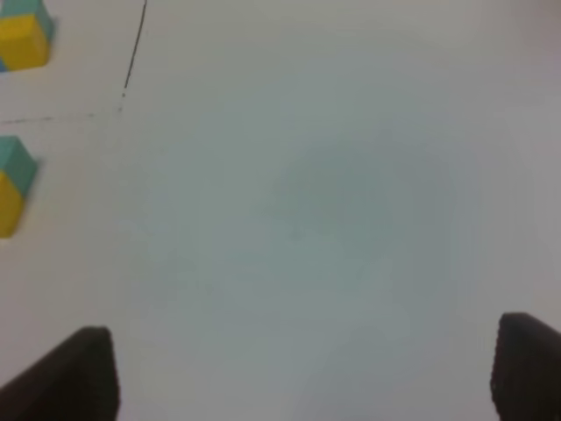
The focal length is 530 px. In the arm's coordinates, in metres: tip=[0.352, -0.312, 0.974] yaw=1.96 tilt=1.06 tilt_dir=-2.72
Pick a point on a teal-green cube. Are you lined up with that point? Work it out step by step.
Teal-green cube: at (18, 164)
Spot straight below the gripper: below the picture
Gap right in the picture ≈ -0.239 m
Gap up in the picture ≈ 0.267 m
Picture right, in the arm's axes = (cos(yaw), sin(yaw)) = (cos(1.96), sin(1.96)) = (-0.379, 0.925)
Picture up, in the arm's axes = (-sin(yaw), cos(yaw)) = (-0.925, -0.379)
Move = gap right · picture right + gap up · picture up = -0.239 · (-0.379, 0.925) + 0.267 · (-0.925, -0.379) = (-0.156, -0.322) m
New position = tip + move = (0.352, -0.312) + (-0.156, -0.322) = (0.196, -0.634) m
Distance to move = √((-0.156)² + (-0.322)²) = 0.358 m
Lined up (within 0.02 m)? 0.358 ≥ 0.02, so no
